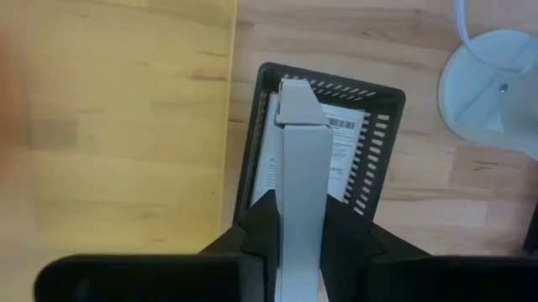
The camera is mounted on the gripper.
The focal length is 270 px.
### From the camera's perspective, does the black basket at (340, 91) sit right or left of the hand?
Right

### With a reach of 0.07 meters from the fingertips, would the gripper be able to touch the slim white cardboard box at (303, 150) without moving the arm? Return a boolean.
True

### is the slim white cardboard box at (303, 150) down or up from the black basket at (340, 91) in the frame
Down

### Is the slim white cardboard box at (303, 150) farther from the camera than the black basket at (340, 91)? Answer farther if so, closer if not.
Closer

